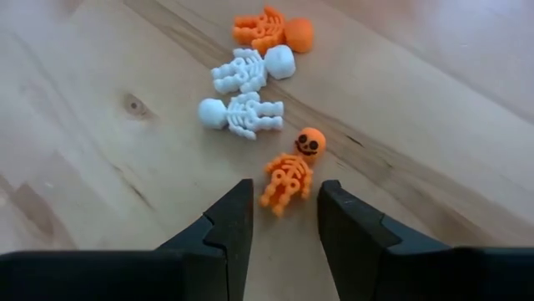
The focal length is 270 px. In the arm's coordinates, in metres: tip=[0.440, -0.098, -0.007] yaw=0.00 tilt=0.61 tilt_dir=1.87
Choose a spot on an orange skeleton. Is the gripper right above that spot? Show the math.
Orange skeleton: pixel (291, 170)
Going straight down, the gripper lands at: (291, 195)
Gap right in the picture ≈ 0.001 m
Gap up in the picture ≈ 0.009 m
Picture right, in the arm's axes = (cos(yaw), sin(yaw)) = (cos(0.00), sin(0.00)) = (1.000, 0.000)
Picture up, in the arm's axes = (-sin(yaw), cos(yaw)) = (0.000, 1.000)
Move = gap right * picture right + gap up * picture up = 0.001 * (1.000, 0.000) + 0.009 * (0.000, 1.000) = (0.001, 0.009) m
Goal = tip + move = (0.440, -0.098) + (0.001, 0.009) = (0.441, -0.089) m
Distance to move = sqrt(0.001^2 + 0.009^2) = 0.009 m
Lined up (within 0.02 m)? 0.009 < 0.02, so yes
